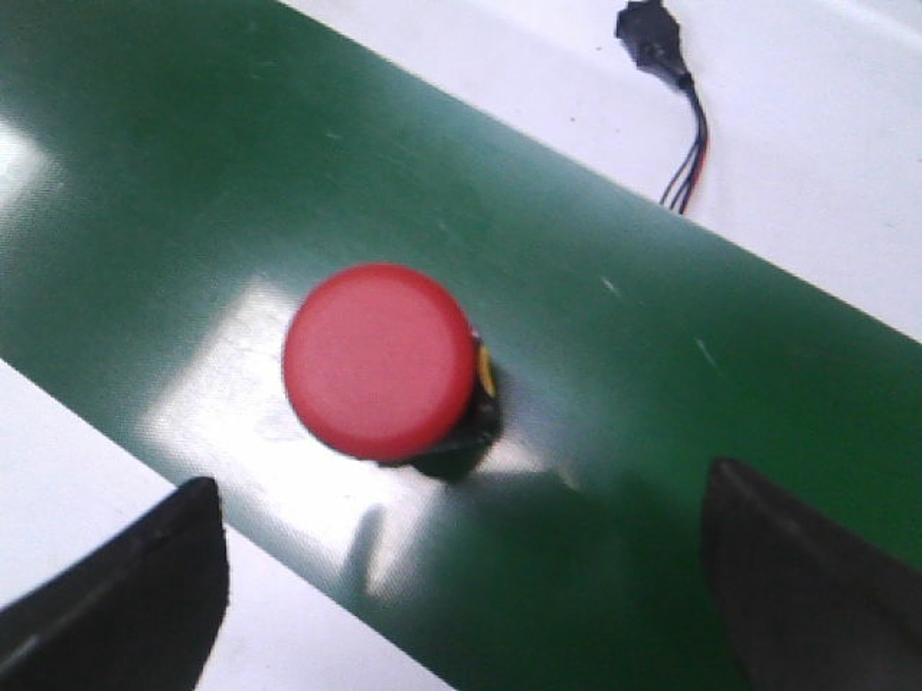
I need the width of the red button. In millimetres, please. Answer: 33 mm
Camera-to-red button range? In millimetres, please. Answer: 120 mm
